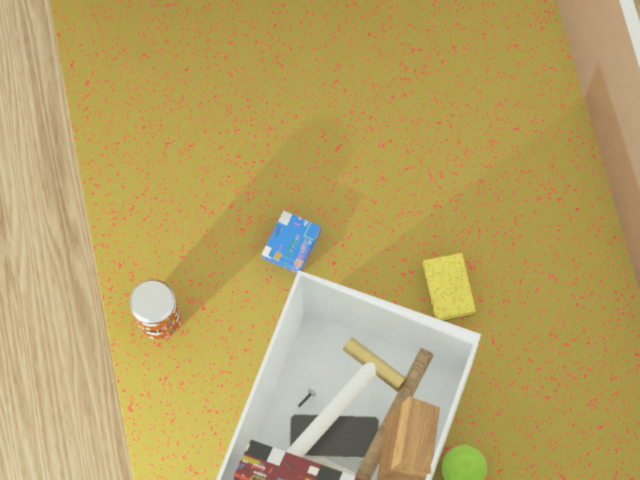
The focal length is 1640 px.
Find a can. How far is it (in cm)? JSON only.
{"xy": [155, 309], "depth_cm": 266.8}
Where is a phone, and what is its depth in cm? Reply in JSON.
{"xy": [338, 436], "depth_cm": 263.9}
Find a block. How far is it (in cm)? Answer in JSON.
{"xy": [409, 441], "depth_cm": 247.5}
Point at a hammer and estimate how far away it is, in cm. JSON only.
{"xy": [349, 393], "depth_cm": 256.3}
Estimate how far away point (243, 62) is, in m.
2.925
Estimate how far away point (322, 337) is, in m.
2.759
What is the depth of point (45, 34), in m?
3.721
